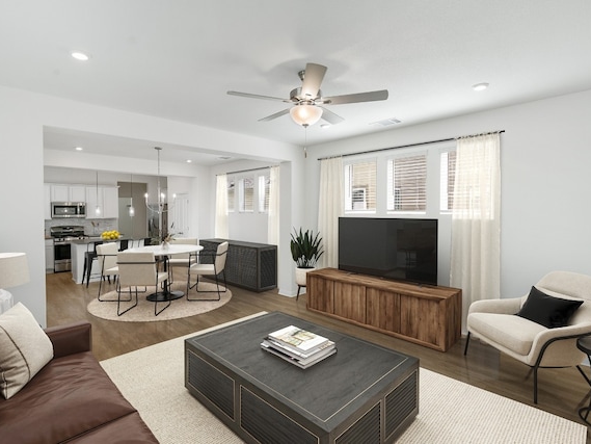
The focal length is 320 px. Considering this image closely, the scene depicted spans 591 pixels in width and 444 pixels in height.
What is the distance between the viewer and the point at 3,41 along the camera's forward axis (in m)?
2.14

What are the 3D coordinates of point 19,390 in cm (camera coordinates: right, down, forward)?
(-156, 95, 176)

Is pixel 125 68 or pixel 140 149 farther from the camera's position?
pixel 140 149

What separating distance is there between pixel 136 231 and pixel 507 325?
9.89m

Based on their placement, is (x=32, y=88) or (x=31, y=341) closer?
(x=31, y=341)

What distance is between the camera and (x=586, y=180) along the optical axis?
10.5 ft

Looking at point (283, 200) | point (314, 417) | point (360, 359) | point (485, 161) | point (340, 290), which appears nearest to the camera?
point (314, 417)

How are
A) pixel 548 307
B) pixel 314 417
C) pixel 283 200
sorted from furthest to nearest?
1. pixel 283 200
2. pixel 548 307
3. pixel 314 417

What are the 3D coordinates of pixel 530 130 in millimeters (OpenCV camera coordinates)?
(2557, -996, 3521)

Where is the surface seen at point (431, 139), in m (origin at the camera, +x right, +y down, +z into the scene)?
(1.81, -1.09, 4.27)

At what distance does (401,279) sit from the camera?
165 inches

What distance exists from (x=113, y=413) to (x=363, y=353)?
5.41ft

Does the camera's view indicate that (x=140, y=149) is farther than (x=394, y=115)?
Yes

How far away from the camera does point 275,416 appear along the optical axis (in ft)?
6.03

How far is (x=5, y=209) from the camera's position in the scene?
293cm

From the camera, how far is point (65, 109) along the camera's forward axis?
327cm

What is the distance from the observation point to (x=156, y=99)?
3328 mm

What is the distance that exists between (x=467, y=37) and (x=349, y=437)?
2.61 meters

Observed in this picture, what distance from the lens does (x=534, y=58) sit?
98.4 inches

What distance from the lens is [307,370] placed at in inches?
84.5

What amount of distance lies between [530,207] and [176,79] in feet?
12.7

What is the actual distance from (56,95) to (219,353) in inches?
120

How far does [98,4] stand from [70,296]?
17.5 ft
